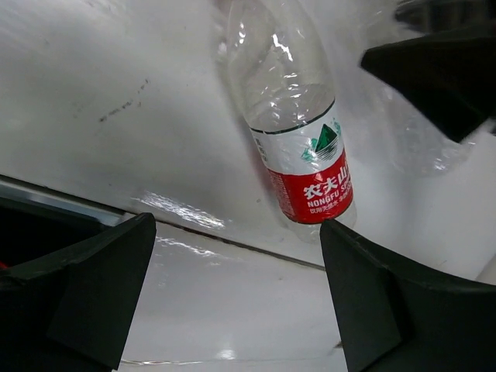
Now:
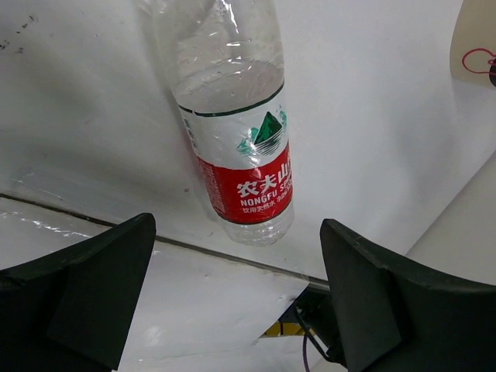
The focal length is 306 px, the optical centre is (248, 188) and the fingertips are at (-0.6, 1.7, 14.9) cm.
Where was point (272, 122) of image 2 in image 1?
[328, 132]
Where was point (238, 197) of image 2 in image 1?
[305, 199]
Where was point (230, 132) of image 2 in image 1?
[294, 144]
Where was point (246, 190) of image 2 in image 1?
[312, 192]
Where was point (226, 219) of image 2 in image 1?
[296, 221]
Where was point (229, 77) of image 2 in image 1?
[289, 101]
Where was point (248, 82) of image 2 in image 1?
[305, 102]
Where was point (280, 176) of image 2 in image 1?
[340, 178]
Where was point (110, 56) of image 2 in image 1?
[197, 99]
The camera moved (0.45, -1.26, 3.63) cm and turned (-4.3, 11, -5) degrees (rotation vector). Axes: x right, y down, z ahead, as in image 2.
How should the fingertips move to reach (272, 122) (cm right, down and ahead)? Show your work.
Same point in image 1: (328, 132)
Lens distortion: small
Corrected for the turn = (328, 132) rotated by (4.3, -11, 5) degrees = (274, 115)
Disparity in y = 115 - 122 = -7 px, too small to triangulate
Depth by eye ≈ 16.7 cm
Right of the camera = (x - centre x) * depth / focal length = (272 - 248) * 16.7 / 306 = 1.3 cm
Down from the camera = (y - centre y) * depth / focal length = (122 - 188) * 16.7 / 306 = -3.6 cm
From the fingertips = (right, down, depth) - fingertips = (1.3, -3.6, 16.7) - (-0.6, 1.7, 14.9) = (1.9, -5.3, 1.8) cm
Between the fingers? no
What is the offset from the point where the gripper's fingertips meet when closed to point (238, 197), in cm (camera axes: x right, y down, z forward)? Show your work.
Same point in image 1: (305, 199)
Lens distortion: small
Corrected for the turn = (305, 199) rotated by (4.3, -11, 5) degrees = (245, 178)
Disparity in y = 178 - 197 = -19 px
Pixels from centre = 178 - 188 = -10 px
Depth = (focal length * move down - pixels from centre * move ahead) / disparity = (306 * (-1.26) - (-10) * 3.63) / (-19) = (-385.56 - (-36.3)) / (-19) = -349.26 / (-19) = 18.4 cm
Right of the camera = (x - centre x) * depth / focal length = (238 - 248) * 18.4 / 306 = -0.6 cm
Down from the camera = (y - centre y) * depth / focal length = (197 - 188) * 18.4 / 306 = 0.5 cm
From the fingertips = (right, down, depth) - fingertips = (-0.6, 0.5, 18.4) - (-0.6, 1.7, 14.9) = (0.0, -1.2, 3.5) cm
Between the fingers? no
